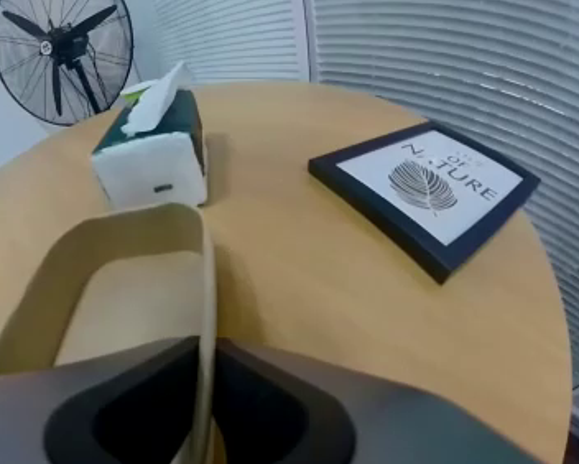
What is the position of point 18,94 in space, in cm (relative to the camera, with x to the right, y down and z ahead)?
(-123.1, -67.6, 61.6)

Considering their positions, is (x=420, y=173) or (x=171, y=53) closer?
(x=420, y=173)

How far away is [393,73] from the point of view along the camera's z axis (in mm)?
488

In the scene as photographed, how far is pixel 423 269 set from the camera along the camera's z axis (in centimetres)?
16.5

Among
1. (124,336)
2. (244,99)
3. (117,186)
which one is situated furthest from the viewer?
(244,99)

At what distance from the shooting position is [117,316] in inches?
5.04

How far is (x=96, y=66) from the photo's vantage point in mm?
763

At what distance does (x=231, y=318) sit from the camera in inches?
5.46

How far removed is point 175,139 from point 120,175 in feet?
0.19

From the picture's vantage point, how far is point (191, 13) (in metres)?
0.64

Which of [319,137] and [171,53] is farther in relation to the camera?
[171,53]

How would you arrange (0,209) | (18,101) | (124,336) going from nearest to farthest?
(124,336)
(0,209)
(18,101)

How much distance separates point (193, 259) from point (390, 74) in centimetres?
56.8

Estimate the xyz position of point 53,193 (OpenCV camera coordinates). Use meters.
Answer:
(-0.322, -0.053, 0.240)

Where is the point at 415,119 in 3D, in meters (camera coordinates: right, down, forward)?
(0.189, -0.156, 0.344)

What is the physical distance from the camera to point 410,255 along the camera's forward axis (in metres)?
0.17

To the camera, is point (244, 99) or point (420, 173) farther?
point (244, 99)

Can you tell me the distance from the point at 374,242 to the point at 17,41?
1.48 m

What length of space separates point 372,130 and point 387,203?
15.7 centimetres

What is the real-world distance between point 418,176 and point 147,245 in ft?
0.76

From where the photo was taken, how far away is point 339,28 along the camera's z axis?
0.48m

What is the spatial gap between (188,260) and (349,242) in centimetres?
11.3

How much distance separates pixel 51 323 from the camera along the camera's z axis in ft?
0.35
